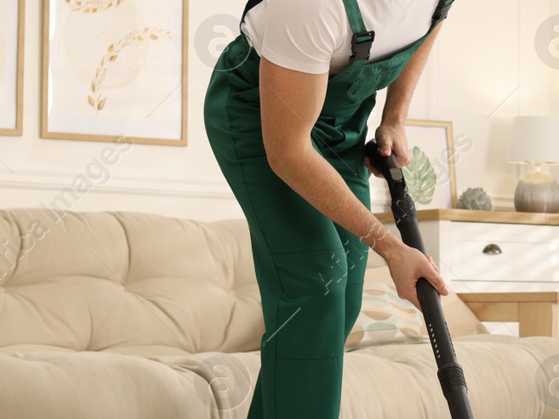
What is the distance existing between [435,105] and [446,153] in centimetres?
18

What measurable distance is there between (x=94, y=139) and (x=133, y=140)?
12 centimetres

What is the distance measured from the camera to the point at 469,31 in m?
4.81

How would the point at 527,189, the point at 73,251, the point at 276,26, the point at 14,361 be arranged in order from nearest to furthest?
1. the point at 276,26
2. the point at 14,361
3. the point at 73,251
4. the point at 527,189

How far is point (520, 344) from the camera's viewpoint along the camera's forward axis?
336 cm

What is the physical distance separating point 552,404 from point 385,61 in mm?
1435

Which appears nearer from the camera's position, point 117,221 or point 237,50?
point 237,50

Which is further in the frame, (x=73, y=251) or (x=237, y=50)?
(x=73, y=251)

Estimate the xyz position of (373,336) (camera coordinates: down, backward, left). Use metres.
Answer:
(0.34, -3.53, -0.25)

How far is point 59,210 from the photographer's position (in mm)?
3784

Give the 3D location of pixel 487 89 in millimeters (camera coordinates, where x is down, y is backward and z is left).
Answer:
(-444, -4832, -769)

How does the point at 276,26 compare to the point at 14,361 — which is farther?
the point at 14,361

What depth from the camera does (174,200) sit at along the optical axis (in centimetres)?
414

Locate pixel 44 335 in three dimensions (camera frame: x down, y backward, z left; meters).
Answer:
(0.32, -3.39, 0.59)

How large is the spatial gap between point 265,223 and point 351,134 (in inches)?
9.7

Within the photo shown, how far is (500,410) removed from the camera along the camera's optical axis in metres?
3.19

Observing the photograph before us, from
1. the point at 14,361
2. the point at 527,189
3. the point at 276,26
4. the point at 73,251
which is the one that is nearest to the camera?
the point at 276,26

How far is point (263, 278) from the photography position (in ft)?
7.52

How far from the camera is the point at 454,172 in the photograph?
4687 mm

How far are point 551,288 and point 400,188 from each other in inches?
85.3

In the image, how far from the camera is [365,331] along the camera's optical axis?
139 inches

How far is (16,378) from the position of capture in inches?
103

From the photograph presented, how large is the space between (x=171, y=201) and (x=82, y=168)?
30 centimetres
